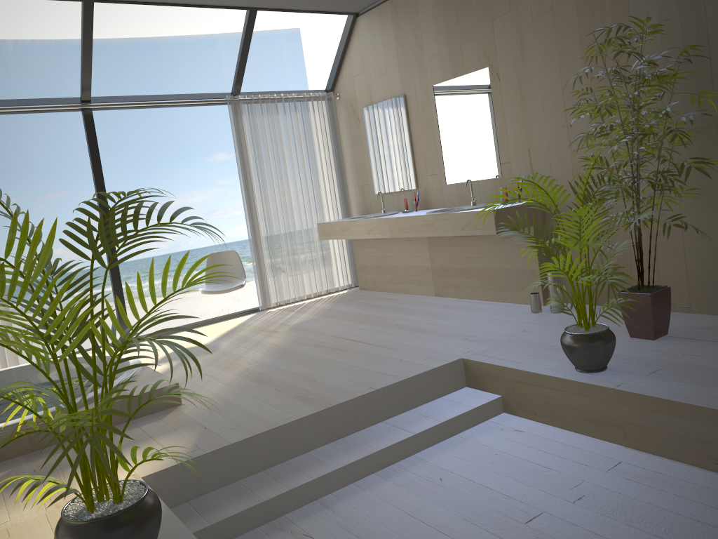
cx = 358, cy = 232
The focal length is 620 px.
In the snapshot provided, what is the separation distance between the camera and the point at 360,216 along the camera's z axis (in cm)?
611

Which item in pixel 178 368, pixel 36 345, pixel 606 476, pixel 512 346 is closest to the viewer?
pixel 606 476

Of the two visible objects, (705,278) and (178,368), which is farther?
(178,368)

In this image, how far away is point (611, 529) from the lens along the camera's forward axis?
2.18 metres

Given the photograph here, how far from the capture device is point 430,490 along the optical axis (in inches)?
104

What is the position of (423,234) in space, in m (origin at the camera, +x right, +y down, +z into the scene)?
(0.52, 0.02, 4.96)

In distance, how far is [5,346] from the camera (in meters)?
1.73

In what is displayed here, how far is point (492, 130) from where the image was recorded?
16.1ft

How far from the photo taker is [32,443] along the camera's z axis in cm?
305

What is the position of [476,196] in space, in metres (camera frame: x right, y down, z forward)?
(0.98, -0.30, 5.16)

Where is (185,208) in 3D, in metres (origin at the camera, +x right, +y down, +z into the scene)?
(-0.59, -0.08, 2.10)

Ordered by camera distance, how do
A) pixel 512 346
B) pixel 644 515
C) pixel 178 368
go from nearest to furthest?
pixel 644 515 → pixel 512 346 → pixel 178 368

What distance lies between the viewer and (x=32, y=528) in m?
2.25

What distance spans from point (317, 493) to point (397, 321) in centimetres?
218

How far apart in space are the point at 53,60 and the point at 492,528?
15229mm

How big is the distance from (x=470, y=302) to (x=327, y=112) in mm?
2617

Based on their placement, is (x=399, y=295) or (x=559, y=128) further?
(x=399, y=295)

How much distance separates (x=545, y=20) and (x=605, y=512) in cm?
328

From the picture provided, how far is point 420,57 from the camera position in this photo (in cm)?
545

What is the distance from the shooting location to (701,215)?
3.68 meters

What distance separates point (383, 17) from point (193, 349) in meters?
3.41

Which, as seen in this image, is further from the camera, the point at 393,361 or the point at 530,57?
the point at 530,57

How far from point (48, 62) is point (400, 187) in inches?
470
